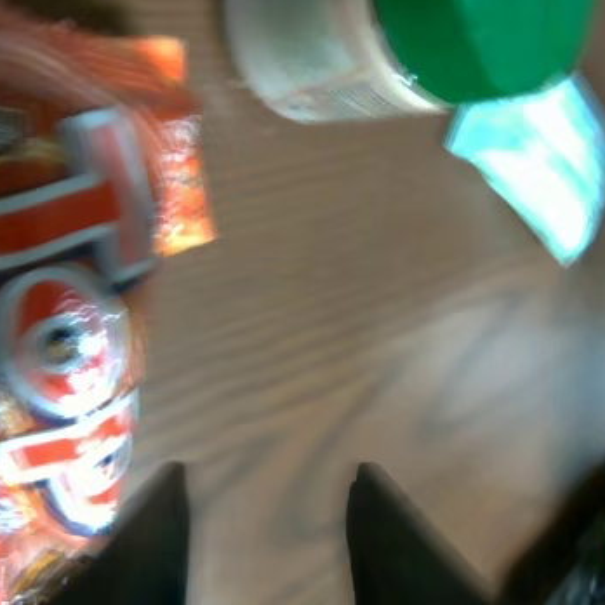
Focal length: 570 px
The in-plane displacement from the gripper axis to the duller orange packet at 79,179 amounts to 3.5 cm to the left and 4.4 cm up.
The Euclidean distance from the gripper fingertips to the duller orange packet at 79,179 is 6.7 cm.
